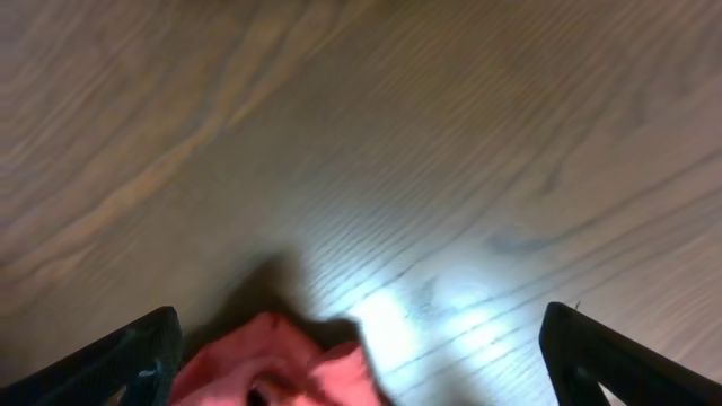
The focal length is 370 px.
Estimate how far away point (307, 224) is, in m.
0.272
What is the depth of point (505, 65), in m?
0.246
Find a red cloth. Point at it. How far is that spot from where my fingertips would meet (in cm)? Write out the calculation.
Where the fingertips would meet: pixel (356, 335), depth ≈ 9.5 cm
Red cloth: pixel (266, 360), depth ≈ 26.7 cm
Ahead = object depth − fingertip depth = 26.7 − 9.5 = 17.2 cm
Right of the fingertips ≈ -6.6 cm
Down from the fingertips ≈ 8.2 cm
Total distance = √(ahead² + right² + down²) = √(17.2² + (-6.6)² + 8.2²) = 20.2 cm
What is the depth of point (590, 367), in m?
0.076
